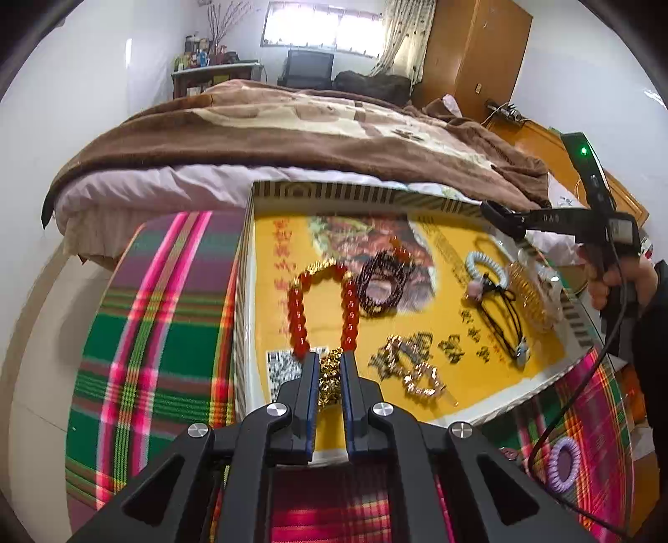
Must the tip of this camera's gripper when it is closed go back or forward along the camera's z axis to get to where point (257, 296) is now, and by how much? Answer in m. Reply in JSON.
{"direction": "forward", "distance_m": 0.046}

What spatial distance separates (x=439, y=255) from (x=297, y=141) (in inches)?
17.87

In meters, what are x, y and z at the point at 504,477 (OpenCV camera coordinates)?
(0.044, 0.046, 0.040)

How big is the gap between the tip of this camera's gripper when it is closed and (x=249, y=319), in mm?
63

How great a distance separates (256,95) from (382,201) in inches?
33.79

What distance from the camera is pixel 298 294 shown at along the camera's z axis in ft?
0.575

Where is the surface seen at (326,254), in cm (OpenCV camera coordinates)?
(-0.4, -3.1, 21.3)

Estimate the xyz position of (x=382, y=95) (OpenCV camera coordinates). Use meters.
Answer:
(0.434, -1.642, 1.646)

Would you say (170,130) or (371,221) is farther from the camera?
(170,130)

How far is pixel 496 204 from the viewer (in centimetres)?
26.7

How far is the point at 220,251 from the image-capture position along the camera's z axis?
202 millimetres

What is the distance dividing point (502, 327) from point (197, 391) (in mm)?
244

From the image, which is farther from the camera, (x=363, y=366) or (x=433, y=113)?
(x=433, y=113)

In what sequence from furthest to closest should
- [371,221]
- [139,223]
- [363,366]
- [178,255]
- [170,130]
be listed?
[170,130]
[139,223]
[371,221]
[178,255]
[363,366]

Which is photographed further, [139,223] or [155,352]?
[139,223]

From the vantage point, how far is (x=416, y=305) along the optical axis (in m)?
0.192

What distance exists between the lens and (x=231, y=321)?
16.2 centimetres

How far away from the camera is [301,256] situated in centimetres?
20.8

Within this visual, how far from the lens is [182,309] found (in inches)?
6.29

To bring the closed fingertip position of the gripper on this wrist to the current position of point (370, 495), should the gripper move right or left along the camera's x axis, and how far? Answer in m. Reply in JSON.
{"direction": "right", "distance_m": 0.021}

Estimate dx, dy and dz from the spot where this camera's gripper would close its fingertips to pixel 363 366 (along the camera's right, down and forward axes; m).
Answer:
(0.020, 0.011, 0.023)

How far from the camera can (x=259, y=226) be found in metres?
0.228

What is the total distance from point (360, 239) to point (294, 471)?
195 millimetres

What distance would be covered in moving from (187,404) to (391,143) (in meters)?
0.772

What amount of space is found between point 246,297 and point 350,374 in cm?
9.9

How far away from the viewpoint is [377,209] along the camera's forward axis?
269 mm

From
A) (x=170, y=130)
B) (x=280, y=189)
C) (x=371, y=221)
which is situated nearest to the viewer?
(x=280, y=189)
